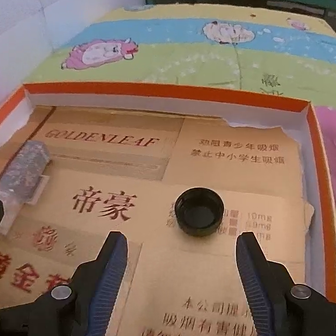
> Depth reading at the black round cap at column 199, row 210? Answer in millimetres. No need to be exact.
In camera coordinates, the black round cap at column 199, row 210 has a depth of 174 mm.
> Not the length, the width: how wide is the black round cap at column 199, row 210? Answer in millimetres. No need to be exact.
Width-wise, the black round cap at column 199, row 210 comes in at 31 mm.
